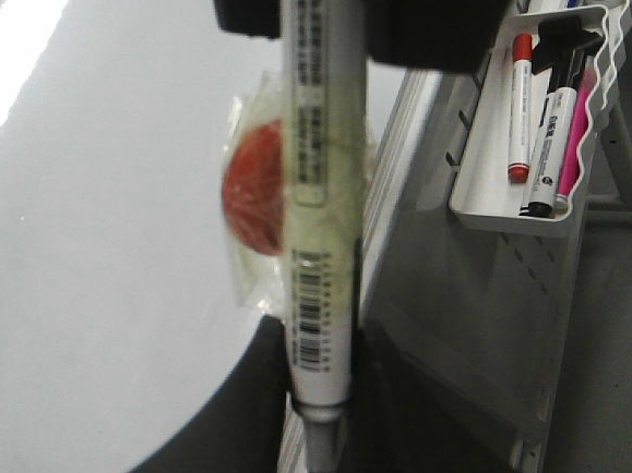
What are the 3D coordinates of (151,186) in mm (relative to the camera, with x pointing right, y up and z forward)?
(-71, 21, 232)

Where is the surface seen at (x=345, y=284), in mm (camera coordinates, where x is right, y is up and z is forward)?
(5, -8, 88)

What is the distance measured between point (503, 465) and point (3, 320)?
0.199 metres

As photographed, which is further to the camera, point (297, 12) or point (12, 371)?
point (12, 371)

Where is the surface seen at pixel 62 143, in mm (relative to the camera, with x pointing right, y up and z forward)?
(-107, 40, 229)

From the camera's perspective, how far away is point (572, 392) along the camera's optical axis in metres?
0.904

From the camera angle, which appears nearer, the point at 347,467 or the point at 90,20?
the point at 347,467

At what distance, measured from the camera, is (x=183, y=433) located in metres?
0.073

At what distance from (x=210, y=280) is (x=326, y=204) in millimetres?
153

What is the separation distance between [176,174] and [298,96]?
170 mm

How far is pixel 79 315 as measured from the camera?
0.214 m

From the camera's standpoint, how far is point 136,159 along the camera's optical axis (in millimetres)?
233

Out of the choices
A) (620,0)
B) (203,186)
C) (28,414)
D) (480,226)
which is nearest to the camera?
(28,414)

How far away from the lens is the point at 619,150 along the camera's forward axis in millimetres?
805

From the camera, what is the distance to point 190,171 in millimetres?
237

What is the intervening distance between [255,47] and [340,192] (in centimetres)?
19.9

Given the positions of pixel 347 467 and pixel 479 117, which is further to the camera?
pixel 479 117

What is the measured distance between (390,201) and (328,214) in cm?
17.4

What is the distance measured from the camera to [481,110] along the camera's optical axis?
43.1 cm

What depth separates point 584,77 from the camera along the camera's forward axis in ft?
1.309

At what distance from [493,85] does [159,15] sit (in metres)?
0.295

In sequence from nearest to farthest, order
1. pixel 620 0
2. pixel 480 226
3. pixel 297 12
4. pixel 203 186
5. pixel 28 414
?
pixel 297 12 < pixel 28 414 < pixel 203 186 < pixel 480 226 < pixel 620 0

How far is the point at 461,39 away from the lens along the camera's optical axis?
68mm
